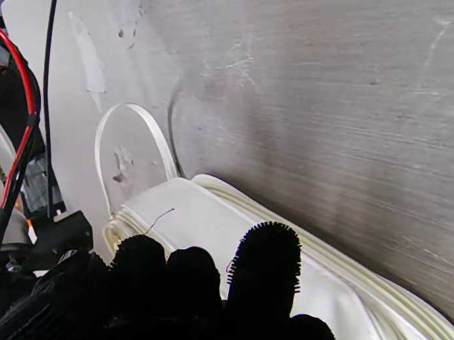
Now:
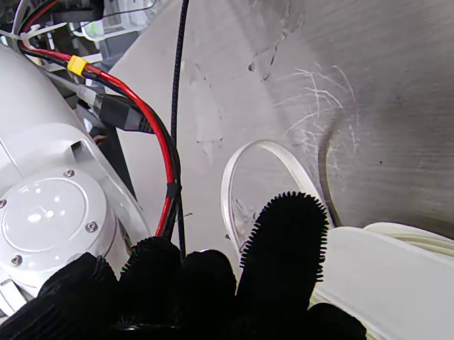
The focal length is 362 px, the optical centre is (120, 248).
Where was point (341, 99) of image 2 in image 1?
[177, 76]
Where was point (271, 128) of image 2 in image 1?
[136, 90]
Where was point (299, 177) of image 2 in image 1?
[156, 135]
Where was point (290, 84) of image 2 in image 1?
[147, 55]
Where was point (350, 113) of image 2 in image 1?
[182, 88]
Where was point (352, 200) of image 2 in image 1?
[187, 157]
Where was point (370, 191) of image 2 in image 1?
[196, 151]
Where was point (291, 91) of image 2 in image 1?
[148, 62]
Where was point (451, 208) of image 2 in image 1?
[234, 167]
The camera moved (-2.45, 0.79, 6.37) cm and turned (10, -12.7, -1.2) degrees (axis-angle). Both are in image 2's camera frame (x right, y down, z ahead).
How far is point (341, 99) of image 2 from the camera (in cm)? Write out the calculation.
In image 1: (177, 76)
Lens distortion: small
With the camera's turn undone = (177, 76) rotated by (-10, 12.7, 1.2) degrees = (260, 143)
Disparity in x = 260 - 341 = -81 px
Pixels from centre = 260 - 120 = 140 px
Depth = (focal length * move right - pixels from centre * move ahead) / disparity = (362 * (-2.45) - 140 * 6.37) / (-81) = (-886.9 - 891.8) / (-81) = -1778.7 / (-81) = 22.0 cm
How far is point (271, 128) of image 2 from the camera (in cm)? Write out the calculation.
In image 1: (136, 90)
Lens distortion: small
With the camera's turn undone = (136, 90) rotated by (-10, 12.7, 1.2) degrees = (218, 158)
Disparity in x = 218 - 271 = -53 px
Pixels from centre = 218 - 120 = 98 px
Depth = (focal length * move right - pixels from centre * move ahead) / disparity = (362 * (-2.45) - 98 * 6.37) / (-53) = (-886.9 - 624.26) / (-53) = -1511.16 / (-53) = 28.5 cm
